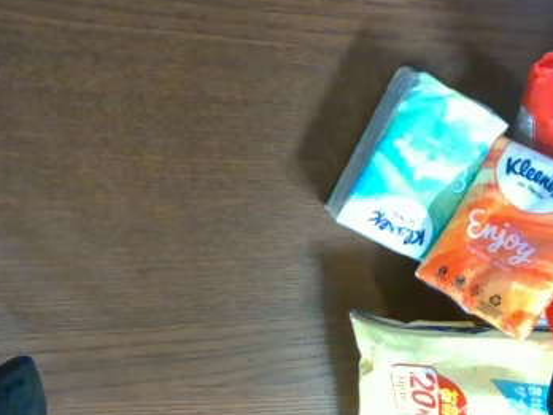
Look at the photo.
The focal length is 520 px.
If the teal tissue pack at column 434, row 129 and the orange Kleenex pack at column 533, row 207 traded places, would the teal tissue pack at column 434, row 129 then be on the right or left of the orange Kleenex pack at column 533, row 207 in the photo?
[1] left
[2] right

[2] right

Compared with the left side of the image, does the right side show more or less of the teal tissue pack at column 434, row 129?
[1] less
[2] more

[2] more

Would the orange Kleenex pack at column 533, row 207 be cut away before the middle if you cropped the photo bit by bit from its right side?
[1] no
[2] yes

[2] yes

